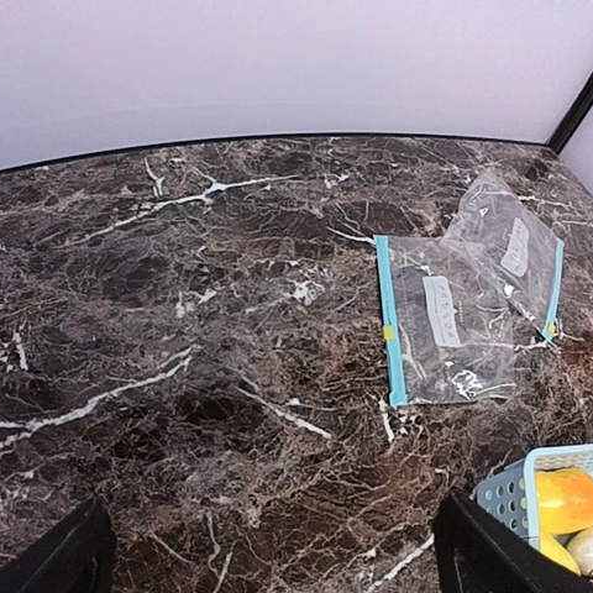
[request] Quick sanity check: is the narrow light blue zipper strip at pixel 398,398 closer than 55 centimetres to the end effector tips? True or false?
[reply] True.
